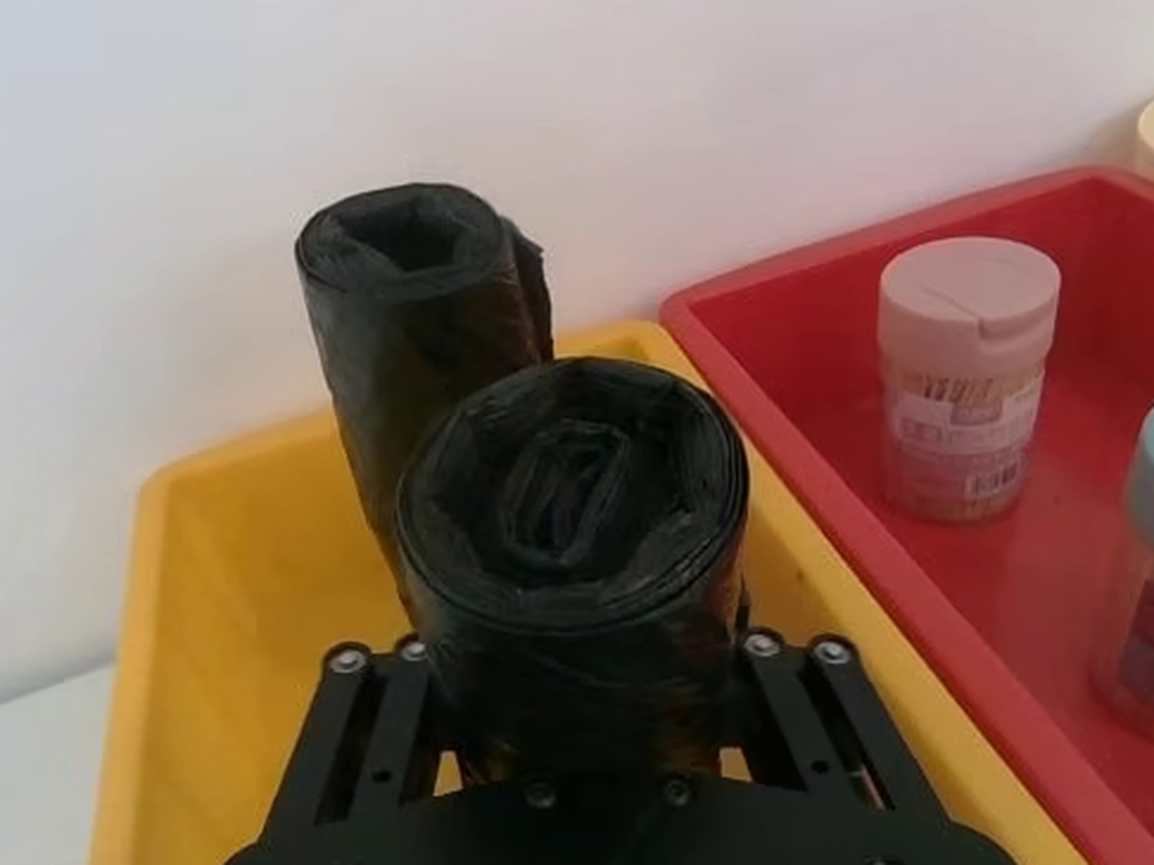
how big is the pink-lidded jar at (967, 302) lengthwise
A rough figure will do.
9 cm.
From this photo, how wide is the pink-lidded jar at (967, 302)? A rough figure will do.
5 cm, roughly.
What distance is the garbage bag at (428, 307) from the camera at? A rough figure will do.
Around 17 cm.
